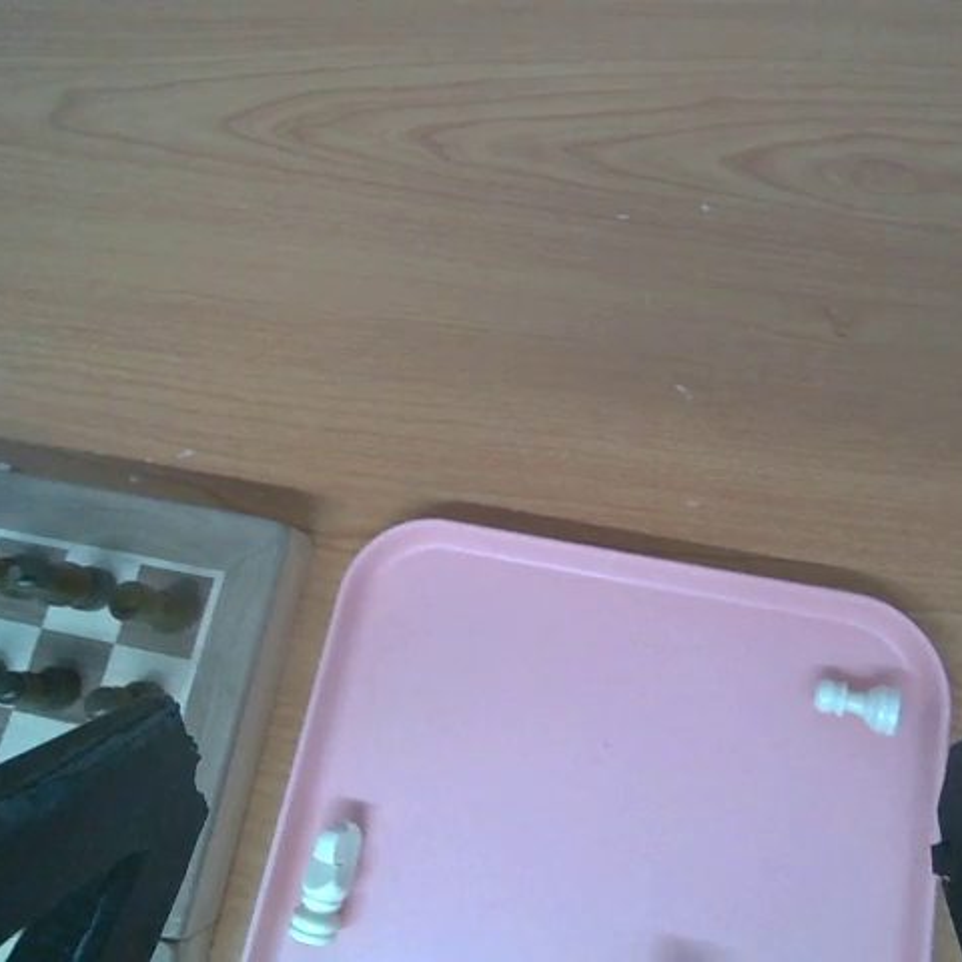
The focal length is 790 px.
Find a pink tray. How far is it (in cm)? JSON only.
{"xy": [576, 746], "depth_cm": 28.1}
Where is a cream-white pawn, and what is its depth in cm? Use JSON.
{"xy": [878, 706], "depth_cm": 26.6}
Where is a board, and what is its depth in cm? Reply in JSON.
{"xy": [241, 562], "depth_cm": 28.9}
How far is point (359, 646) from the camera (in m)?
0.29
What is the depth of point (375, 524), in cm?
31.3
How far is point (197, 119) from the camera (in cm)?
37.4
